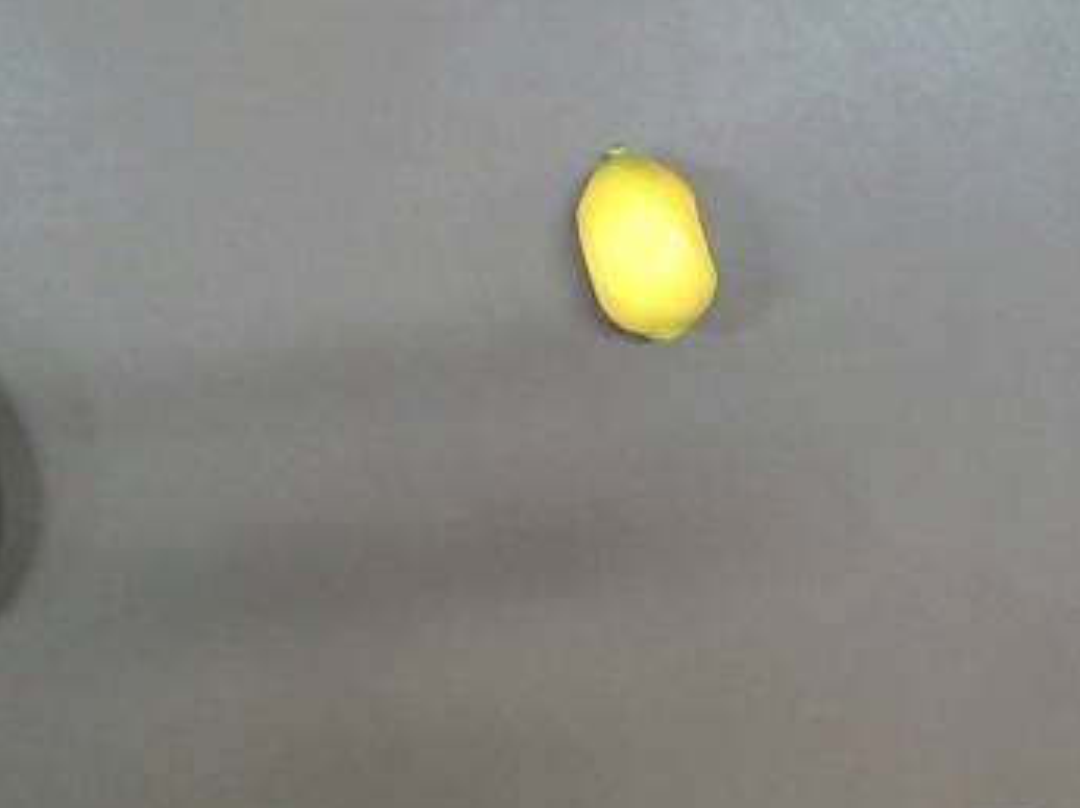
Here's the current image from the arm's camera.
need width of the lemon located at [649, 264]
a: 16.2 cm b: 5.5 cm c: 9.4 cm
b
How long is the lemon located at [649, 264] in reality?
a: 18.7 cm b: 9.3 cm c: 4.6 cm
b
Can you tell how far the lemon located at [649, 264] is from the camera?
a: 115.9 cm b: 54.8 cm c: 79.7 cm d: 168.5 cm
b
